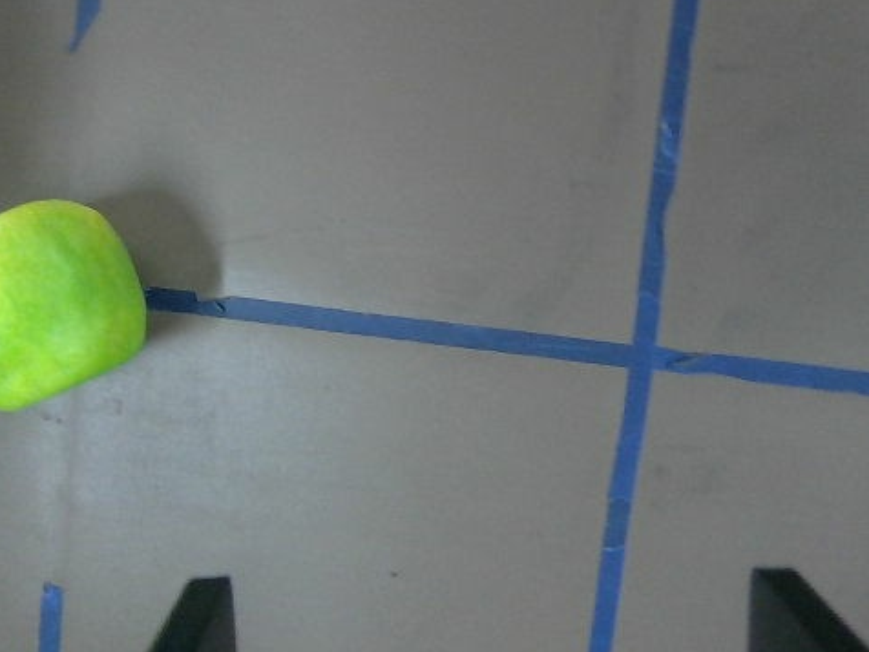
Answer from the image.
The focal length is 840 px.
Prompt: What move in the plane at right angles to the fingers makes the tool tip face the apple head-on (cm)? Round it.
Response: Left by 16 centimetres; up by 4 centimetres.

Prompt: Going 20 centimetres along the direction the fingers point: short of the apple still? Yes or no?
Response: No.

